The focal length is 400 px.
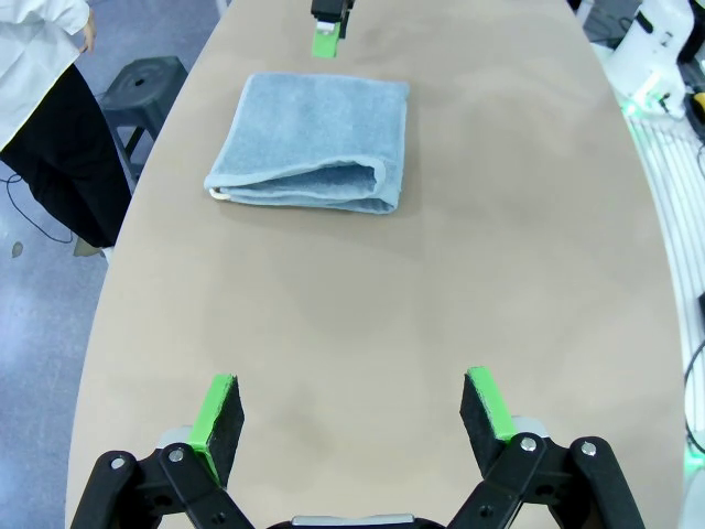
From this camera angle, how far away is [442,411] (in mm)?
301

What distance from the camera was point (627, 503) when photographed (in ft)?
0.20

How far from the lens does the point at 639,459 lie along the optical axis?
0.27 metres

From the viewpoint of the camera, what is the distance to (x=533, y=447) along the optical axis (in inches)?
3.42

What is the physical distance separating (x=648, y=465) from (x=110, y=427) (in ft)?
1.63

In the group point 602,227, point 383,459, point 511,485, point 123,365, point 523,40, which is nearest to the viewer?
point 511,485

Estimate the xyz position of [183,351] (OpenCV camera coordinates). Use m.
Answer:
(-0.145, 0.068, 0.320)

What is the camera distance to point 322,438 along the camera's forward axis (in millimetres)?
294

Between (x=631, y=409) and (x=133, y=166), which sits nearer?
(x=631, y=409)

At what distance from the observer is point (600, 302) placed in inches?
13.17

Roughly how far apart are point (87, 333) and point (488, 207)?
140.6 centimetres

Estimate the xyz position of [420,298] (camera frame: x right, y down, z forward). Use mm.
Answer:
(59, 23, 338)

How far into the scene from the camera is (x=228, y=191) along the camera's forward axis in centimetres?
37.5

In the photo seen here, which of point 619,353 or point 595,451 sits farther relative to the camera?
point 619,353

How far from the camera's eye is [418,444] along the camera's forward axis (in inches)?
11.45

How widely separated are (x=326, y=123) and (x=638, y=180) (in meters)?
0.38

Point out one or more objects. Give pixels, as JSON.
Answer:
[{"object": "towel", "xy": [313, 155]}]

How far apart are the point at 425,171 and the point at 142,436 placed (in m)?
0.36
